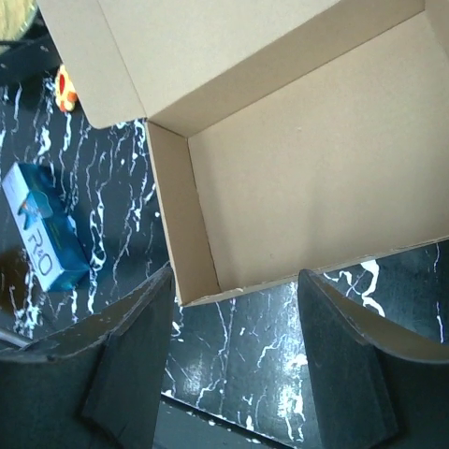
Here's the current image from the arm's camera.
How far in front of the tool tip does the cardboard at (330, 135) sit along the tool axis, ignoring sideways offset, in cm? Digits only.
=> 18.8
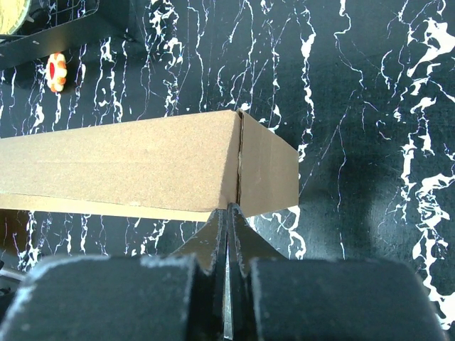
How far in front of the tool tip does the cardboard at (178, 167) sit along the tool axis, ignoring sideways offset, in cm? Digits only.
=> 1.7
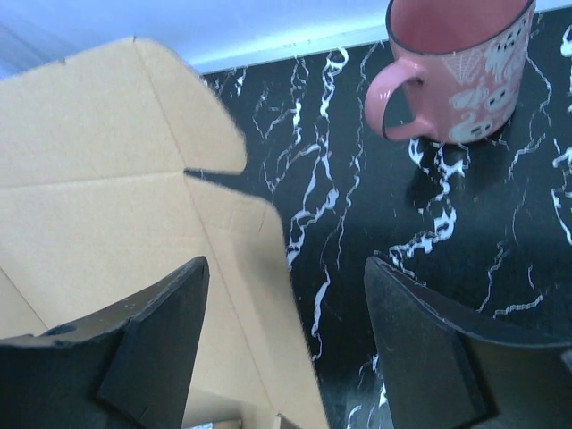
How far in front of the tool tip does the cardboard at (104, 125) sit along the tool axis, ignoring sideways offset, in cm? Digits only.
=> 5.6
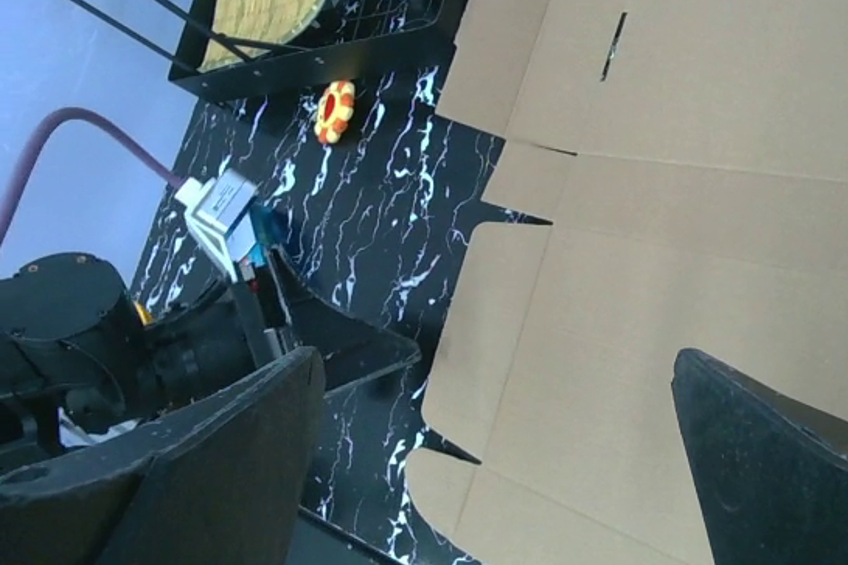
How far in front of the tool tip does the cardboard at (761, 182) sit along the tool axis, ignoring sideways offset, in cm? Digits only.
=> 21.3
